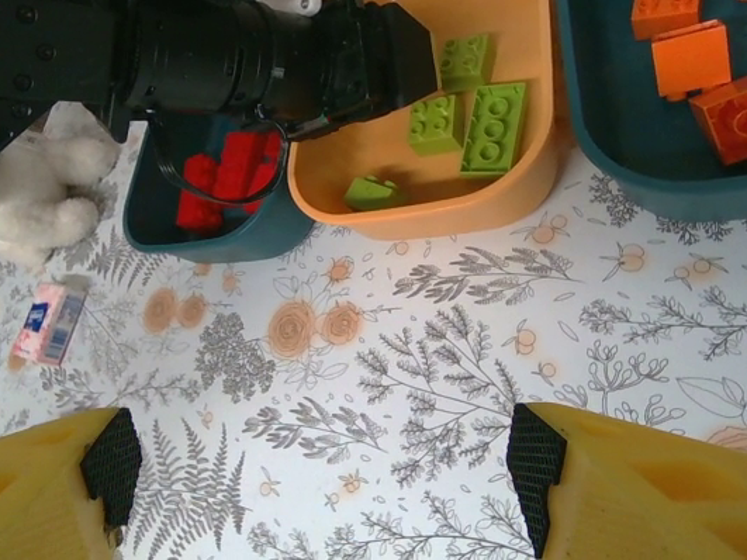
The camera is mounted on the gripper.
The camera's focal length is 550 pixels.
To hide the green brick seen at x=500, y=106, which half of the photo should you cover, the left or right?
Right
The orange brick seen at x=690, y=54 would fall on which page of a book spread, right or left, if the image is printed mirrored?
Left
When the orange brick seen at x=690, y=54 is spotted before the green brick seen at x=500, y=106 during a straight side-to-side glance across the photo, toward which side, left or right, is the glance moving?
Left
